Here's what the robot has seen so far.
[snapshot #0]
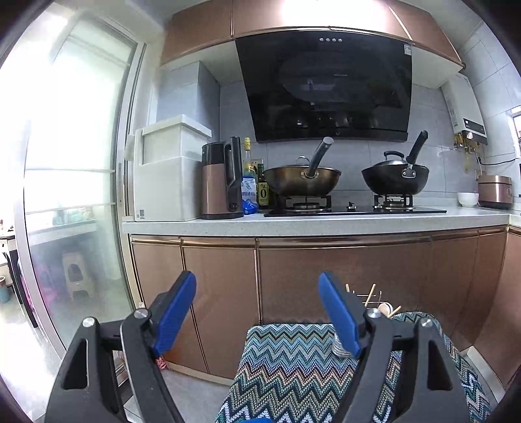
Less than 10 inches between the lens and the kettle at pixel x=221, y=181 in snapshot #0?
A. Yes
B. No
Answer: B.
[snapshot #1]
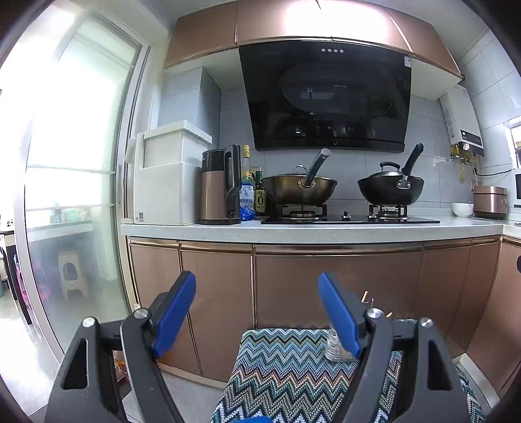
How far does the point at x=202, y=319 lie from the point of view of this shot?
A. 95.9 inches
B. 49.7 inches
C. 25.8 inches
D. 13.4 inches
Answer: C.
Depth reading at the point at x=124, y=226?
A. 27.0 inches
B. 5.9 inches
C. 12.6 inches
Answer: A.
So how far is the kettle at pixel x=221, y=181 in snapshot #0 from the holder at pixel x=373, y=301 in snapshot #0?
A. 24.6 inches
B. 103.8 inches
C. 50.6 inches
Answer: A.
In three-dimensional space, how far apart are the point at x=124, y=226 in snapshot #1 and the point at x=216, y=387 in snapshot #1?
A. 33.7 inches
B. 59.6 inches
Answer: A.
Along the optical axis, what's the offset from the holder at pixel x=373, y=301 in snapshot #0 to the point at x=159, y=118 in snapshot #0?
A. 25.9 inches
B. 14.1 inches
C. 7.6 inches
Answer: B.
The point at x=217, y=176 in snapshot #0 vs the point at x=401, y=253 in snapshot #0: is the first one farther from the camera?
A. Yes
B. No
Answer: A.
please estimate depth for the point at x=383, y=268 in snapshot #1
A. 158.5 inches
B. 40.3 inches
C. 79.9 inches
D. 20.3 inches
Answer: D.
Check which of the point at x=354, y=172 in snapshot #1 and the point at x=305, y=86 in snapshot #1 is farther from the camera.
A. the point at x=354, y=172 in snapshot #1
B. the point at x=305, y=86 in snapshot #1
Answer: A.
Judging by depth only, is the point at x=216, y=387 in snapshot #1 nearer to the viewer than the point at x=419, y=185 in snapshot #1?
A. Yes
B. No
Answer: B.
